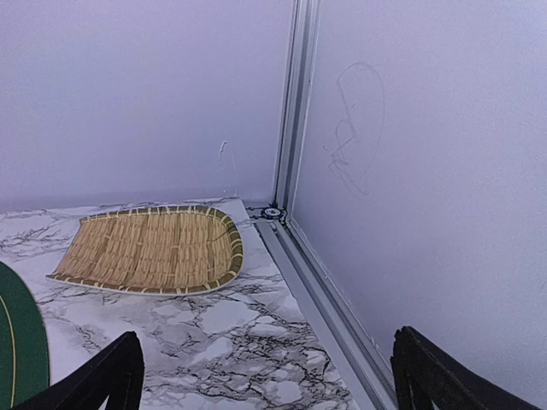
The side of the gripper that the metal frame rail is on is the right.
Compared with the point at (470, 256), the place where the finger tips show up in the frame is lower.
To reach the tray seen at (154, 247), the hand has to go left.
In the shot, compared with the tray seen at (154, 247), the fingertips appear lower.
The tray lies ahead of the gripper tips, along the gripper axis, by 22.3 centimeters.
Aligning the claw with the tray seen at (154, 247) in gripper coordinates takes 13.8 centimeters to the left and 11.1 centimeters down.
